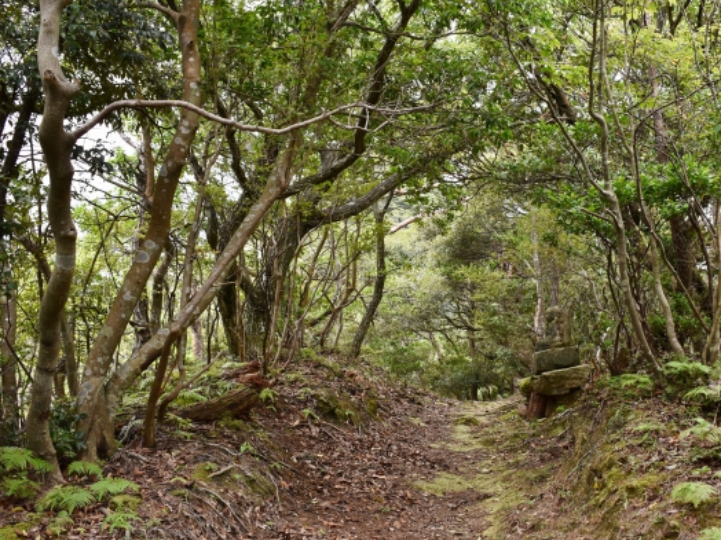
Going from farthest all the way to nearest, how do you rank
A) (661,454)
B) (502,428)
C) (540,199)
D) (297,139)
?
(502,428) > (540,199) > (297,139) > (661,454)

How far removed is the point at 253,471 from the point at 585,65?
7681 millimetres

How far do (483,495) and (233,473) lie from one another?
389 cm

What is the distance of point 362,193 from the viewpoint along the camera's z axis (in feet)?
40.6

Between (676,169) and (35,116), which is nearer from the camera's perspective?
(35,116)

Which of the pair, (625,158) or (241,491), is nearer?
(241,491)

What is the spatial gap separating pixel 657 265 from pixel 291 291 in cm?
612

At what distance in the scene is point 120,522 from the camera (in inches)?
227

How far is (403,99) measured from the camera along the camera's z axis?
10746mm

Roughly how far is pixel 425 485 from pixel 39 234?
20.7 ft

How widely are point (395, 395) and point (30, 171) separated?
11.1m

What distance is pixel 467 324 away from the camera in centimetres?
2382

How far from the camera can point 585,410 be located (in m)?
10.5

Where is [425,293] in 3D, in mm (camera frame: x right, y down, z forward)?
(2416, 857, 24471)

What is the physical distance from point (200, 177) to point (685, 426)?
7569 mm

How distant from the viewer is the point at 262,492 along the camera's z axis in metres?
7.95

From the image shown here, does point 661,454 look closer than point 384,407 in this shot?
Yes

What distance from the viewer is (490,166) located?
12.4 m

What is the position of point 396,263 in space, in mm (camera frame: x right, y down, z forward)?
(1087, -199, 19576)

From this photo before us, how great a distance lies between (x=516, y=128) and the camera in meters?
11.7

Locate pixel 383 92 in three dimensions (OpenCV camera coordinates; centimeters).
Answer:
(37, -280, 1062)

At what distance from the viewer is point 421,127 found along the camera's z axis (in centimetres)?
1047

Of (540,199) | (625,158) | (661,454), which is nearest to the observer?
(661,454)
